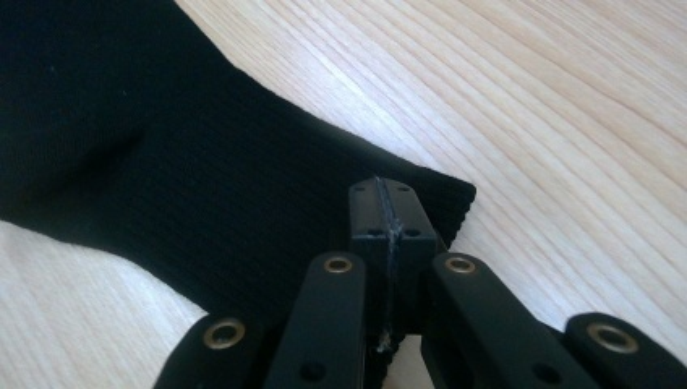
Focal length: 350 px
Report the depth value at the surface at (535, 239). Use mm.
about 116 mm
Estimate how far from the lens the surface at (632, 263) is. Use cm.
about 11.4 cm
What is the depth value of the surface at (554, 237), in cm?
about 11.6 cm
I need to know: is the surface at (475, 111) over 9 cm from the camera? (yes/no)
yes
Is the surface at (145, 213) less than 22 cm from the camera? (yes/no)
yes
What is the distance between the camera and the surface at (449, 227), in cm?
about 9.5 cm
